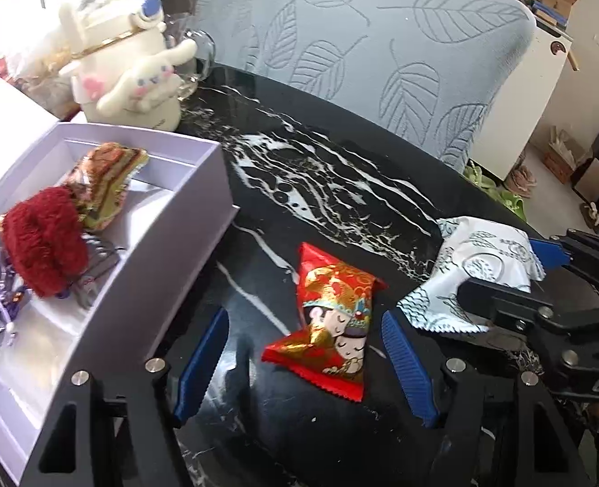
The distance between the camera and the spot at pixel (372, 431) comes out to 11 cm.
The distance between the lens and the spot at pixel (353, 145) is 24 cm.
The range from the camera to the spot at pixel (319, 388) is 13 cm.
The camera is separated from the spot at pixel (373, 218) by 19 cm.
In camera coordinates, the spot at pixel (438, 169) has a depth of 23 cm.
